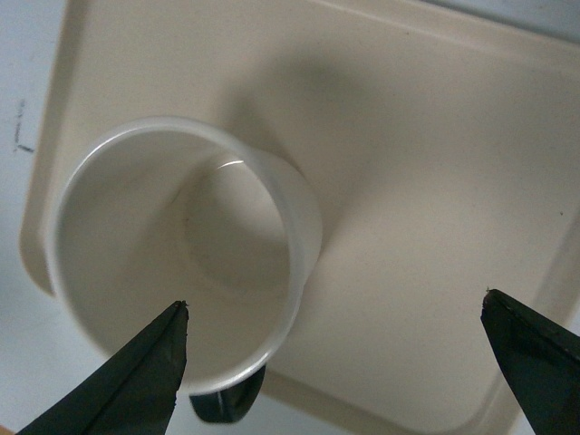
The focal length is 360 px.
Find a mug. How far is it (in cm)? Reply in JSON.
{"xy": [174, 212], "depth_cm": 20.4}
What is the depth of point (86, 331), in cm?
12.8
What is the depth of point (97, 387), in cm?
6.7
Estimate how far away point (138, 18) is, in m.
0.204
